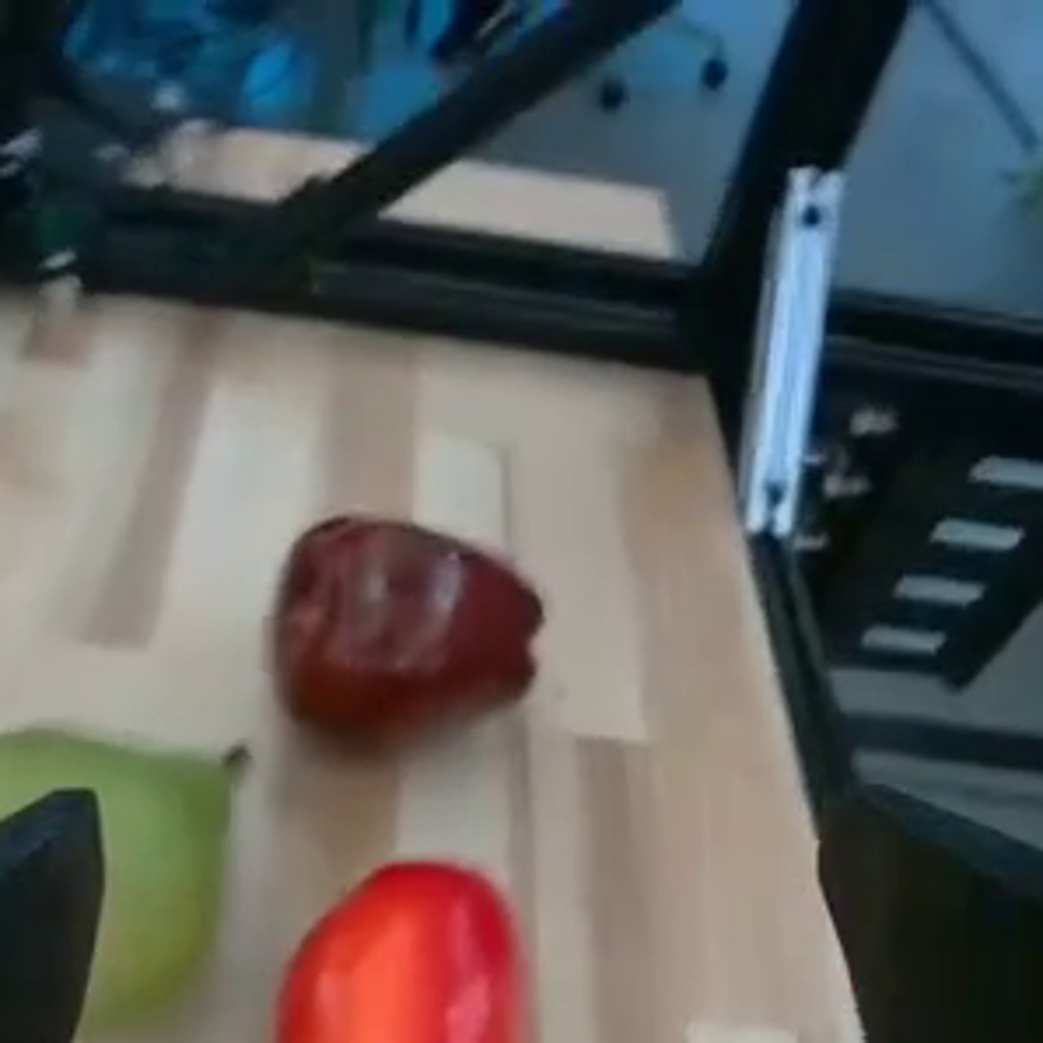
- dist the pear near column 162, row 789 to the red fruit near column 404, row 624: 3.8 inches
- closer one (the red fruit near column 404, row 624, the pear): The pear
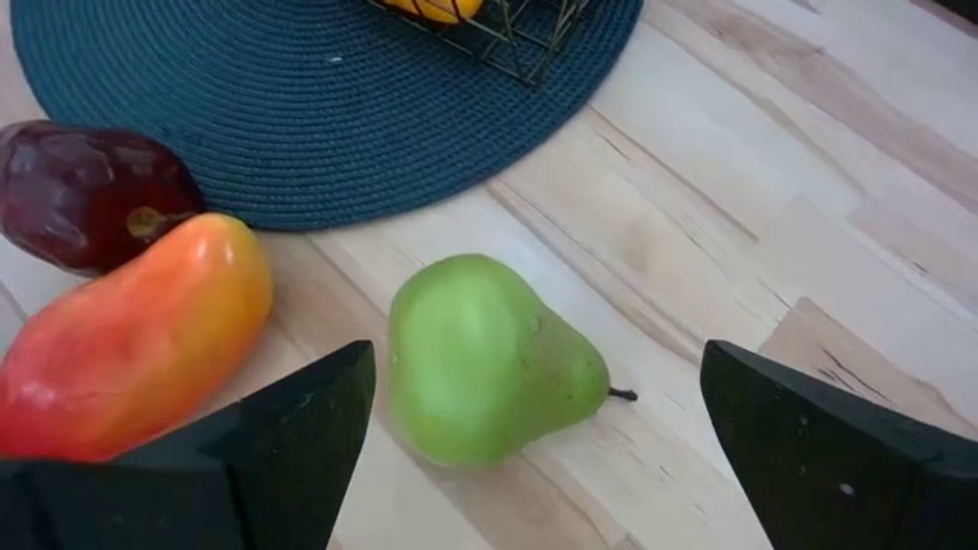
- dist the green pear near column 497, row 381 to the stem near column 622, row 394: 3.0 inches
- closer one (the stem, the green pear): The green pear
